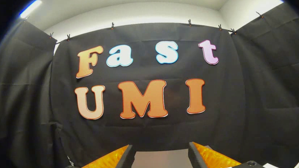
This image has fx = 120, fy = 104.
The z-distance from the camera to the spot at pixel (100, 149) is 78.1 centimetres.
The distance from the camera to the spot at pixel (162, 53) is 89.8 centimetres.
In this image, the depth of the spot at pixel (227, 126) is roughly 78.0 centimetres.
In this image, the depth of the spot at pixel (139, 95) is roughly 84.0 centimetres.
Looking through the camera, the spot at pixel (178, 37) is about 93.3 centimetres away.
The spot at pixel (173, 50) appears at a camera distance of 90.0 centimetres.
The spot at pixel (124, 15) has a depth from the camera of 103.1 centimetres.
